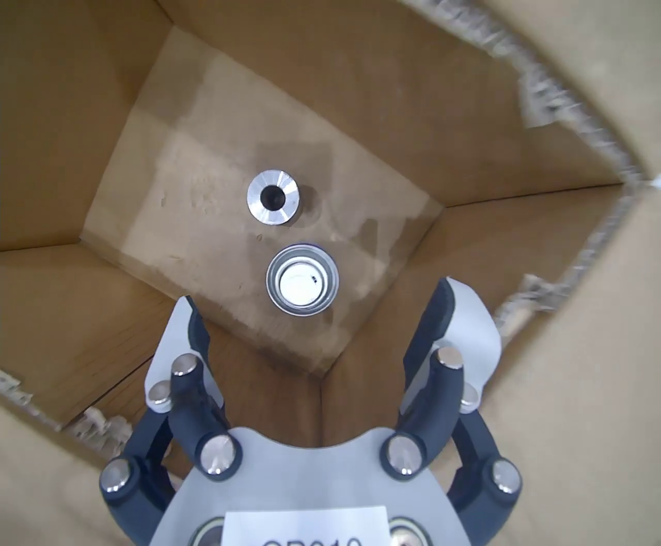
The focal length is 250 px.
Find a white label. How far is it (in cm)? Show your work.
Position in the image: (341, 526)
Opposite edges: (223, 526), (388, 526)
Size in pixels = 388 - 223 = 165 px
Real size ~ 3.3 cm
Depth = focal length * real size / size in pixels = 250 * 3.3 / 165 = 5.0 cm
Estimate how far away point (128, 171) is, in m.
0.23
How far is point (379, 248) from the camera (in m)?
0.24
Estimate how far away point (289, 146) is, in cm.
22.1
